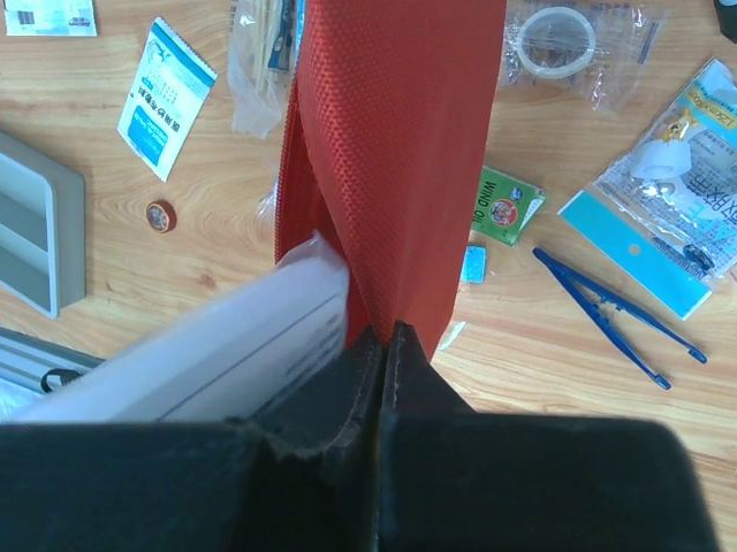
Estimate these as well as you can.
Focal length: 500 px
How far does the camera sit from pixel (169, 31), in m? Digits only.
0.345

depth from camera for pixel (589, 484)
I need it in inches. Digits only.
1.2

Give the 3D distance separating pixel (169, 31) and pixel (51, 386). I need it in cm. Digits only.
44.1

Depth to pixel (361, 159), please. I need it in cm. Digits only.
10.5

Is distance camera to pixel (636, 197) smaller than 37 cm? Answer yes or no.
yes

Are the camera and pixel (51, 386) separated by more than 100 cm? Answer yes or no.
no

